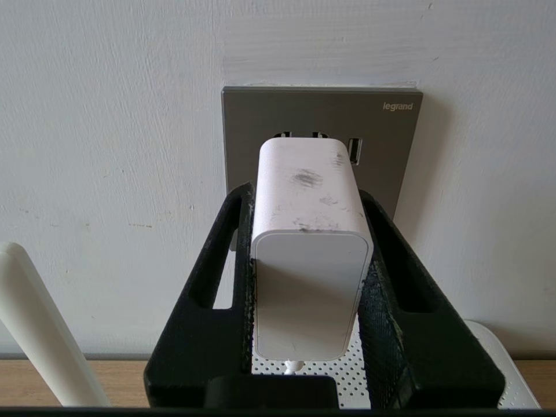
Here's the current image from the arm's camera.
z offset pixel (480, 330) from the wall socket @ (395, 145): 67 mm.
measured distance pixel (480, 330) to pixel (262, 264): 207 mm.
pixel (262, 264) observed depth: 95 mm.
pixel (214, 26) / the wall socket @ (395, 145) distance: 93 mm.
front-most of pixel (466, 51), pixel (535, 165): Pixel (466, 51).
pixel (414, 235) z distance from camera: 208 mm.
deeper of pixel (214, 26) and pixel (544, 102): Pixel (544, 102).
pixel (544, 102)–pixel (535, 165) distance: 32 mm.
